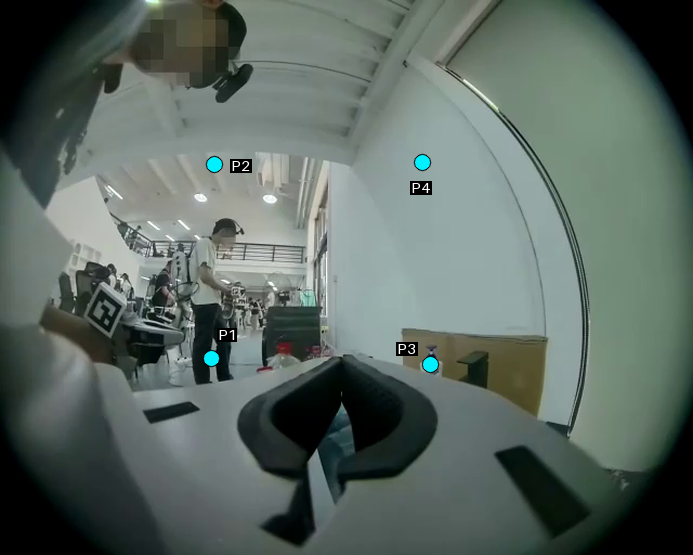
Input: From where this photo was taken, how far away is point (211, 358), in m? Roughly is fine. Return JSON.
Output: {"result_m": 2.0}
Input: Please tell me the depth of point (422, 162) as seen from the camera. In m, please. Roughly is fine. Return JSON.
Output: {"result_m": 0.7}
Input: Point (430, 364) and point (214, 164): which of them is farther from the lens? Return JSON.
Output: {"result": "point (214, 164)"}
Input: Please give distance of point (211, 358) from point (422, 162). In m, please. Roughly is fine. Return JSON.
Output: {"result_m": 3.5}
